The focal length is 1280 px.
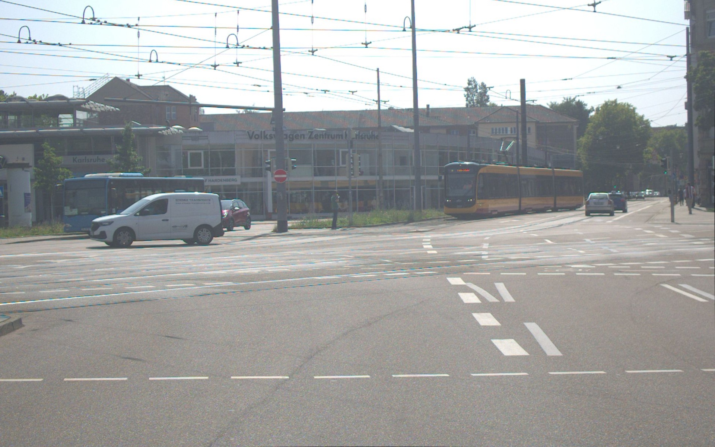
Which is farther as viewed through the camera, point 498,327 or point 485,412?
point 498,327

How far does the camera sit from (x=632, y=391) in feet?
33.9

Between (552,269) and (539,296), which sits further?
(552,269)

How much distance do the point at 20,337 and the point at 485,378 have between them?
5663 mm

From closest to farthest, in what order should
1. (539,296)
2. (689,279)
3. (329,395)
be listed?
(329,395)
(539,296)
(689,279)

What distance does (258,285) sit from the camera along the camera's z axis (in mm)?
21582

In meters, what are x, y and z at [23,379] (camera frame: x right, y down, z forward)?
(-2.85, 1.37, 10.97)

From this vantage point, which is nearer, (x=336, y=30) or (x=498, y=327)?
(x=498, y=327)

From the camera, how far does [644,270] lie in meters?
24.3

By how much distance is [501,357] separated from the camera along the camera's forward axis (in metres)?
12.6

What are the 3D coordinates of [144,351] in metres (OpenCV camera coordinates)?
(-2.16, 1.35, 13.09)

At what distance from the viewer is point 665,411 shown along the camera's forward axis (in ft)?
30.6

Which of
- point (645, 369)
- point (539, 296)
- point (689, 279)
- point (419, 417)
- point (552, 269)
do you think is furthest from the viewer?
point (552, 269)

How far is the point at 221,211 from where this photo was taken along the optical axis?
143 feet

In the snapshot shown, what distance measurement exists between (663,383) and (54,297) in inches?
458

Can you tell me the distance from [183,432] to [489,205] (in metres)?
67.8

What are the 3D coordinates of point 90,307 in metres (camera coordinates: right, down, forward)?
(-3.72, 1.23, 17.94)

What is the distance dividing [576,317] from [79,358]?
22.4ft

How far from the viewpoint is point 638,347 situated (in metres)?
13.4

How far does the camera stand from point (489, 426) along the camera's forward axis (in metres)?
8.65

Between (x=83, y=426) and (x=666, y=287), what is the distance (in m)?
14.2

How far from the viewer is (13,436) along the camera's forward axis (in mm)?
8290

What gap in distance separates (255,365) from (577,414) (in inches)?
143
